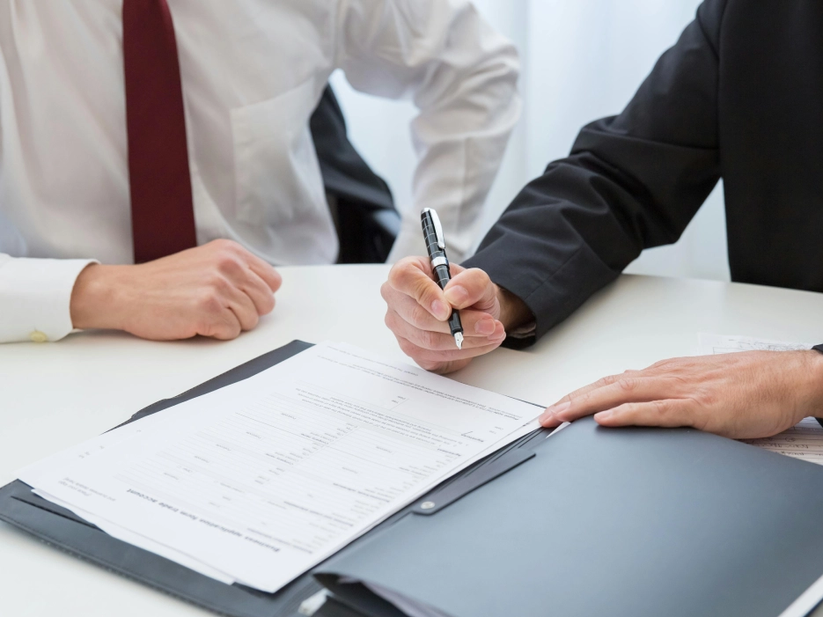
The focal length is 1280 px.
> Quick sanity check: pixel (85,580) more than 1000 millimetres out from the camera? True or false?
False.
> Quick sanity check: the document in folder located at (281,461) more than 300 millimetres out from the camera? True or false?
True.
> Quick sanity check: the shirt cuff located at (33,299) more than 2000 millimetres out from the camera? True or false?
False.
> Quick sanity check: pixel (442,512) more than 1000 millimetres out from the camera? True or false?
False.
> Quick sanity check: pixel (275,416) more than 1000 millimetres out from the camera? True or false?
False.
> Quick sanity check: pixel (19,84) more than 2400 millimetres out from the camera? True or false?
False.
